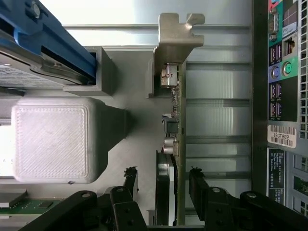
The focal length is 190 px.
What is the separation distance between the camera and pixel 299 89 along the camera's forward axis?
14.8 cm

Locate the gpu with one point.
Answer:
(172, 110)

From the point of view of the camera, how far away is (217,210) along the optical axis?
8.4cm

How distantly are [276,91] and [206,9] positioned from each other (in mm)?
113

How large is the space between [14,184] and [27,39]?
0.187m

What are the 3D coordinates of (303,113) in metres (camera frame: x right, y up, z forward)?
(0.116, 0.003, 0.145)

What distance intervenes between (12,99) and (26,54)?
14.6 cm

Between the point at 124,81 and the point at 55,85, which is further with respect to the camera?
the point at 124,81

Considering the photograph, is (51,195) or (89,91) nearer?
(89,91)

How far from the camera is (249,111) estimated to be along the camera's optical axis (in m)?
0.204

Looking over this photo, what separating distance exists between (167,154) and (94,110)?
0.091 m

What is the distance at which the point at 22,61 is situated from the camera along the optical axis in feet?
0.303

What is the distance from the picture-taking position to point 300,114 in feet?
0.484

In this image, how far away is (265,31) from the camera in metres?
0.186

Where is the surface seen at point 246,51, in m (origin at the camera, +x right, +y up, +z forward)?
(0.103, 0.073, 0.206)

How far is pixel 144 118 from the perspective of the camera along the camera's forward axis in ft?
0.666

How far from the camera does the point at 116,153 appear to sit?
20.3 centimetres

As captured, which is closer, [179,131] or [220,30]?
[179,131]
